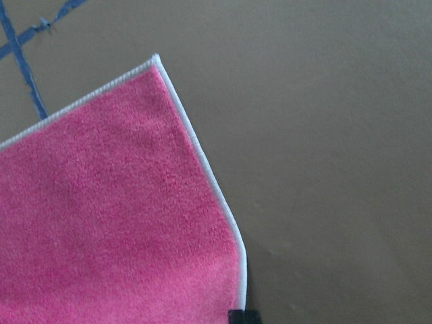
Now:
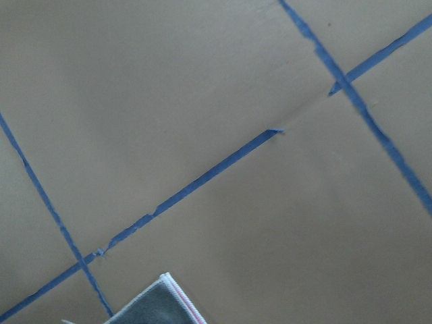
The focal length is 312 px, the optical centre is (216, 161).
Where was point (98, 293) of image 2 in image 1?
[31, 89]
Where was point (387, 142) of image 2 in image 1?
out of view
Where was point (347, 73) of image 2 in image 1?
out of view
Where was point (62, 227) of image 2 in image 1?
out of view
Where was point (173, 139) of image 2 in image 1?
out of view
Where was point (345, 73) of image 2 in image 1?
out of view
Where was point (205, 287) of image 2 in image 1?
[199, 71]
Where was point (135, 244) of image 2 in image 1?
[99, 10]
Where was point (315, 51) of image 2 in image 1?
out of view
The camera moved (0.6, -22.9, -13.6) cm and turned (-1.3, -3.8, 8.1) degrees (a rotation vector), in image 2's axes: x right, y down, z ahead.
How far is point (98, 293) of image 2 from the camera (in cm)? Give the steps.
Match in image 1: (31, 89)
Lens distortion: small
Without the rotation = (31, 89) rotated by (1.3, 3.8, -8.1) degrees = (49, 109)
Disparity in y = 109 - 293 = -184 px
Pixels from centre = 109 - 161 = -52 px
Depth = (focal length · move down - pixels from centre · move ahead) / disparity = (312 · (-22.9) - (-52) · (-13.6)) / (-184) = (-7144.8 - 707.2) / (-184) = -7852 / (-184) = 42.7 cm
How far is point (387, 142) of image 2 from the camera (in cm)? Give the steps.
Match in image 1: out of view, so can't triangulate
Depth by eye ≈ 31.8 cm
